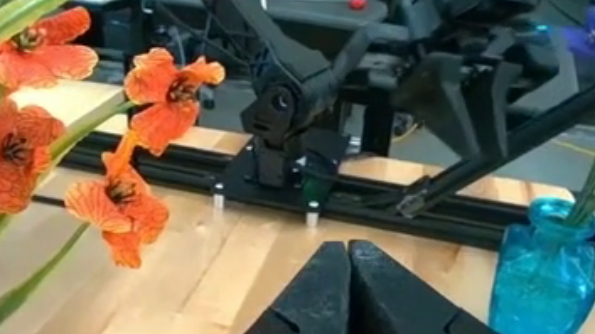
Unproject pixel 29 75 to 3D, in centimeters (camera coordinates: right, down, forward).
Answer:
(-7.6, -2.6, 15.2)

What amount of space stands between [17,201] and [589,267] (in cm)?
37.5

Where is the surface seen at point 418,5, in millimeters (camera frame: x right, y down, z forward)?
(90, -119, 408)

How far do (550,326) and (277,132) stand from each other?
30.8cm

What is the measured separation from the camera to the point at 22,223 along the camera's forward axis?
1.800ft

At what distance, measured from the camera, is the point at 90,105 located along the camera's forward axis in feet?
1.536

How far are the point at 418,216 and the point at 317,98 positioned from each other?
17.0cm

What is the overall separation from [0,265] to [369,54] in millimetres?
380

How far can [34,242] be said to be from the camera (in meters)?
0.525

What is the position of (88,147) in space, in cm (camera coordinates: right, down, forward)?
(-26.3, -2.4, 67.7)

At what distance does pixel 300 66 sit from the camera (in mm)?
552

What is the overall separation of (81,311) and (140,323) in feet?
0.171

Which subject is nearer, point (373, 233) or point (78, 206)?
point (78, 206)

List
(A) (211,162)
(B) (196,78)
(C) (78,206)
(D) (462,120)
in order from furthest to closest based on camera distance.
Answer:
1. (A) (211,162)
2. (D) (462,120)
3. (B) (196,78)
4. (C) (78,206)

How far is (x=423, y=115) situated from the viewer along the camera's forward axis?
0.405 meters

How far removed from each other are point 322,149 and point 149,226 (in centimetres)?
52.3

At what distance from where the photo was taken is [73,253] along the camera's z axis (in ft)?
1.685

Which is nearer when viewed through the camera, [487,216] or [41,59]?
[41,59]

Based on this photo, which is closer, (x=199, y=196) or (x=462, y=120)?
(x=462, y=120)

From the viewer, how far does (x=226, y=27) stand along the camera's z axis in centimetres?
57.7

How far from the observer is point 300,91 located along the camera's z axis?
0.544 meters

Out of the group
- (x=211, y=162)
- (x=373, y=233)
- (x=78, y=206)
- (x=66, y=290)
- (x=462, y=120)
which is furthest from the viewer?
(x=211, y=162)

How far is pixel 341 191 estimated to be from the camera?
63.0cm
